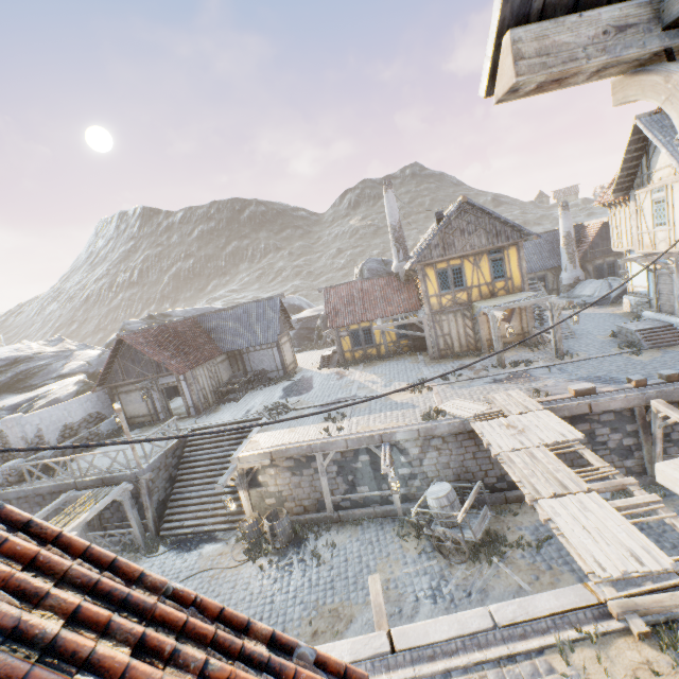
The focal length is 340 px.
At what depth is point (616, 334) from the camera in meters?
17.5

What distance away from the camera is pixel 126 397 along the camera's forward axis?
21562 mm

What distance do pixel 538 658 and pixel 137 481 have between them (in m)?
16.0

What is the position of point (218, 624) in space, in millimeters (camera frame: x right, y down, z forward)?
(-907, 2127, 2535)

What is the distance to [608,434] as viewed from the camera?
39.8ft

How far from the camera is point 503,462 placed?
9531mm

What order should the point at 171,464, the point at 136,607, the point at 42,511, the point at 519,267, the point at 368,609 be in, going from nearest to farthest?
the point at 136,607 < the point at 368,609 < the point at 42,511 < the point at 171,464 < the point at 519,267

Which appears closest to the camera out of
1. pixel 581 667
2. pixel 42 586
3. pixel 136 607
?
pixel 42 586

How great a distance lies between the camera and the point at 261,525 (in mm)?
14469

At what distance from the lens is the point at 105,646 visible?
2.06 metres

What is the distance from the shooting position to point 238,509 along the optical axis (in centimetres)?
1527

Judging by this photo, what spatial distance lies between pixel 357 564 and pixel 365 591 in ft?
3.50

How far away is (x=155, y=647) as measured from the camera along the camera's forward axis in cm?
217

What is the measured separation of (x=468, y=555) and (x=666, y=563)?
5557 millimetres

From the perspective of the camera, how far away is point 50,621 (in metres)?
2.03

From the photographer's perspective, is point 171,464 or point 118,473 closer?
point 118,473

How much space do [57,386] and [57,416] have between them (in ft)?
31.4

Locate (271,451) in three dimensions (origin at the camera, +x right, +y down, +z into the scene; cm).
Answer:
(-282, 462, 1401)

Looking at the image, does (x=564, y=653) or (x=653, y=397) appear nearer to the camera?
(x=564, y=653)

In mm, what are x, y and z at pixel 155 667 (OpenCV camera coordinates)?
(-1142, 2036, 2105)

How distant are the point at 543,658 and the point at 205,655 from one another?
5549 millimetres

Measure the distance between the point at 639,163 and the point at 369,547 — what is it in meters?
21.0

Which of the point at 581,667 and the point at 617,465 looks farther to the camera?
the point at 617,465
